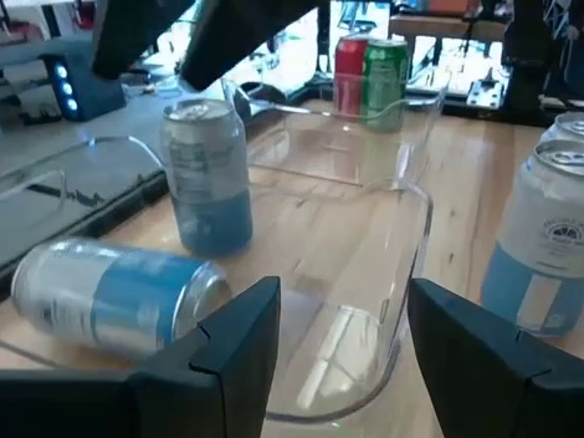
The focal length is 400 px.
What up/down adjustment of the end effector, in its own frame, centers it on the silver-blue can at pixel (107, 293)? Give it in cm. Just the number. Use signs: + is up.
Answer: -5.4
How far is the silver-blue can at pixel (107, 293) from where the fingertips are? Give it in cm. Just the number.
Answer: 16.6
